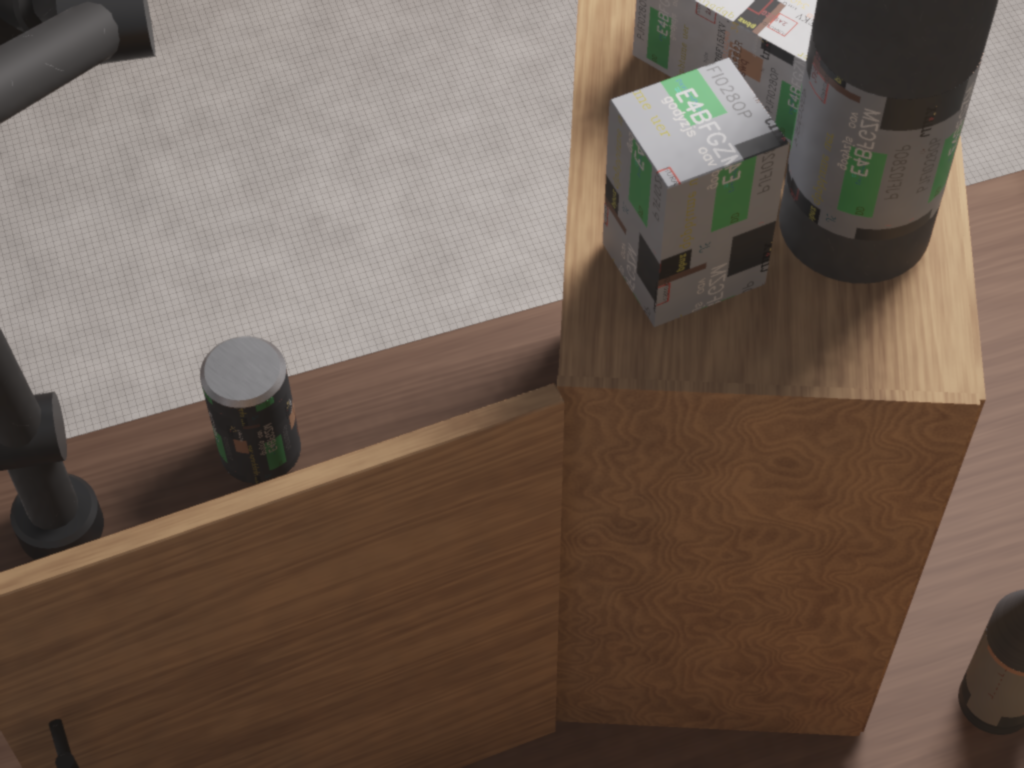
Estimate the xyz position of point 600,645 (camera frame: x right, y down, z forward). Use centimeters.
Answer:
(6.1, 18.0, 131.1)

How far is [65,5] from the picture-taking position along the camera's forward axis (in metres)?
1.24

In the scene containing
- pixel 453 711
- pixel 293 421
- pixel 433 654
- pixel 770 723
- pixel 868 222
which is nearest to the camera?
pixel 868 222

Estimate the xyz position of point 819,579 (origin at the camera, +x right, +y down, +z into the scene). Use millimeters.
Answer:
(196, 124, 1213)

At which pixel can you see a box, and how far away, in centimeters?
(692,190), 97.4 centimeters

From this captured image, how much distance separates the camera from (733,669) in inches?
52.40

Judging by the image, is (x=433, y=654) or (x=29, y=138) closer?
(x=433, y=654)

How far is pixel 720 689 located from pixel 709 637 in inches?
3.31

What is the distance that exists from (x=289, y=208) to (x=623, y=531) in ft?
5.07

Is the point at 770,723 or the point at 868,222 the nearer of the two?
the point at 868,222

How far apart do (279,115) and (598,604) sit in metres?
1.61

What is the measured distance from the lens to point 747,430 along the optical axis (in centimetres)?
107.0

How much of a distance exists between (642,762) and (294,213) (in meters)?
1.39

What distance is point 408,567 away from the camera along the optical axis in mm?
1121

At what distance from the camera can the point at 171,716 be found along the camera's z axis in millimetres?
1156

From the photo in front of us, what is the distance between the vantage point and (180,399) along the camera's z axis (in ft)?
8.09

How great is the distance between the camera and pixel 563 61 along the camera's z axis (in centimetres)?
278.4

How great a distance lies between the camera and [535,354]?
5.268 ft
